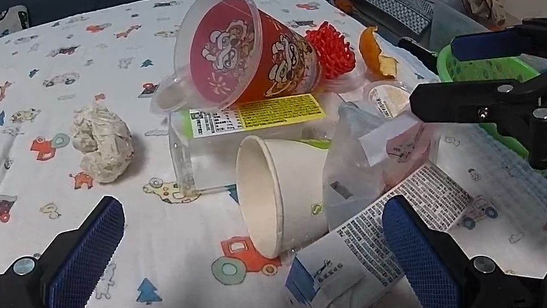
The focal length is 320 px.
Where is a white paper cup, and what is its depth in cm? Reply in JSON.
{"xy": [278, 173], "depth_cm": 16.5}
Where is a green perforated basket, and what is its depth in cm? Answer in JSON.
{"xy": [498, 68], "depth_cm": 43.5}
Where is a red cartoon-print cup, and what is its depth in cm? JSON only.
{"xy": [235, 53], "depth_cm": 24.4}
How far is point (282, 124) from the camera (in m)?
0.22
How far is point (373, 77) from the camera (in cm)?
36.1
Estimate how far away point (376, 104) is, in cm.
27.4
